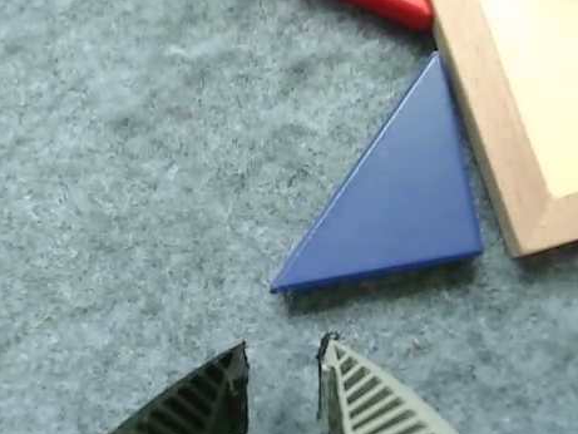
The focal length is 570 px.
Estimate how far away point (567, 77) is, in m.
0.13
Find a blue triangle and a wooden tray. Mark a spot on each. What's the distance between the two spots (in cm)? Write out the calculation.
Blue triangle: at (399, 215), depth ≈ 12.5 cm
Wooden tray: at (563, 64), depth ≈ 12.9 cm
Gap across the image ≈ 5.1 cm
Depth gap = 12.9 - 12.5 = 0.4 cm
Total distance = √(gap across the image² + depth gap²) = √(5.1² + 0.4²) = 5.1 cm
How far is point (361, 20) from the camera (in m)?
0.14
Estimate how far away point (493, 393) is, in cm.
12.9
